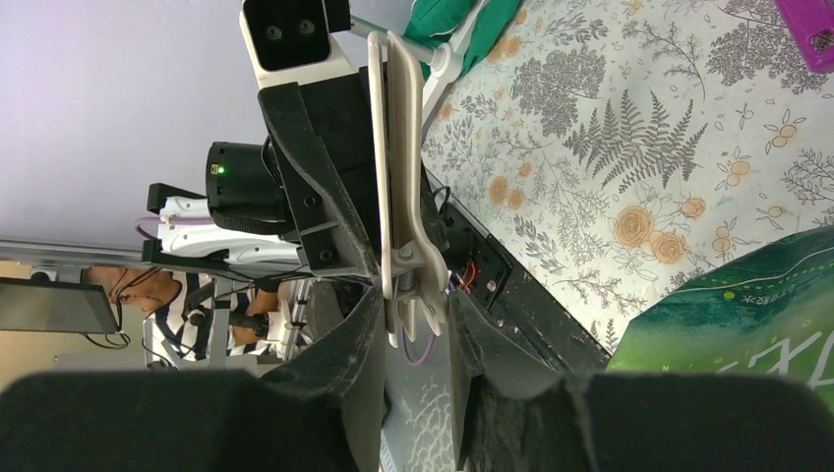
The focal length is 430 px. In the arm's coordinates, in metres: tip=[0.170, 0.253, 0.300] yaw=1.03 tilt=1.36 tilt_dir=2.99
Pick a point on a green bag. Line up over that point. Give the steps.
Green bag: pixel (743, 322)
Spot straight below the gripper: (681, 311)
Offset right in the image ≈ 0.025 m
Offset up in the image ≈ -0.007 m
Image right, in the arm's axes = (cos(yaw), sin(yaw)) = (cos(1.03), sin(1.03)) = (0.515, 0.857)
Image up, in the arm's axes = (-sin(yaw), cos(yaw)) = (-0.857, 0.515)
Move = offset right × image right + offset up × image up = 0.025 × (0.515, 0.857) + (-0.007) × (-0.857, 0.515) = (0.019, 0.018) m
New position = tip + move = (0.170, 0.253) + (0.019, 0.018) = (0.189, 0.271) m
Distance to move = √(0.019² + 0.018²) = 0.026 m
Lined up before the move (within 0.02 m)? 0.026 ≥ 0.02, so no
